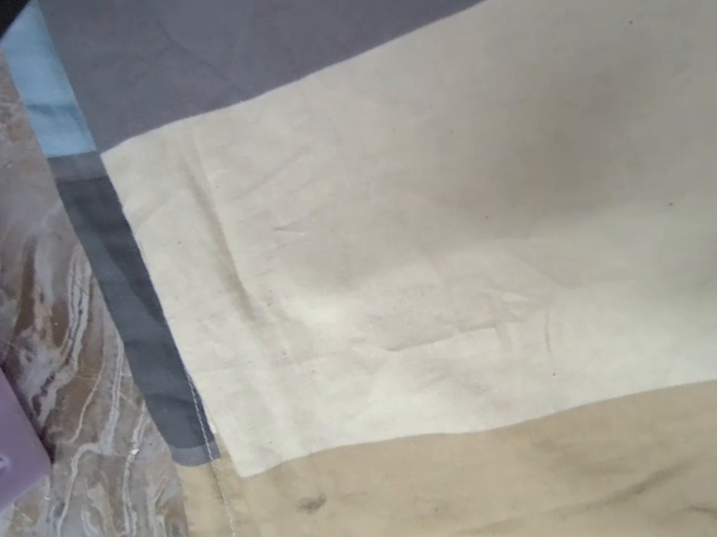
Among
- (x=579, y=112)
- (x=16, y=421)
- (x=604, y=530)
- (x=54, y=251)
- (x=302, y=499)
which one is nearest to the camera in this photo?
(x=579, y=112)

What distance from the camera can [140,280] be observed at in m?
0.197

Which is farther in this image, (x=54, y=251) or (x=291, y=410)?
(x=54, y=251)

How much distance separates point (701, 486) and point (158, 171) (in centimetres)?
19.9

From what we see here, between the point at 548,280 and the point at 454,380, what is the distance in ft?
0.143

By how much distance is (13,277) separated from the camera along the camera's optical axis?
237 mm

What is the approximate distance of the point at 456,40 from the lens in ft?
0.447

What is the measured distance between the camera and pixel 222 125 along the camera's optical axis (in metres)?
0.162

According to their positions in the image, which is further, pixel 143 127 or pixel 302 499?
pixel 302 499

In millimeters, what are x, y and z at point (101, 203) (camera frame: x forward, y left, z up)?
(192, 85, 20)

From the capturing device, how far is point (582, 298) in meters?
0.143

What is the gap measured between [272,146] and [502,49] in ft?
0.235

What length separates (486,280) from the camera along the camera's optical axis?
150 mm

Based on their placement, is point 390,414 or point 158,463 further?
point 158,463

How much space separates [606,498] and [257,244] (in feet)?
0.457

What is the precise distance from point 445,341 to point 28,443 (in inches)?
7.77

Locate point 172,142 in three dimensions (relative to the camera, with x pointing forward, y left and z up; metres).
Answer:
(0.170, 0.055, 0.036)

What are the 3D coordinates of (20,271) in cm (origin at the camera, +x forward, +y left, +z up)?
(23.5, 13.4, -0.2)

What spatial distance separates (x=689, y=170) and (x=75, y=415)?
0.848 ft

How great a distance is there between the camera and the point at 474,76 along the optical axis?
137mm

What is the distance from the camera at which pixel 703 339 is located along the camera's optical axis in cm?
13.7

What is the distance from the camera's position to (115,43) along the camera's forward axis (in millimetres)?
167

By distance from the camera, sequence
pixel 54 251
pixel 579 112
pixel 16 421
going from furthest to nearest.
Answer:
pixel 16 421
pixel 54 251
pixel 579 112
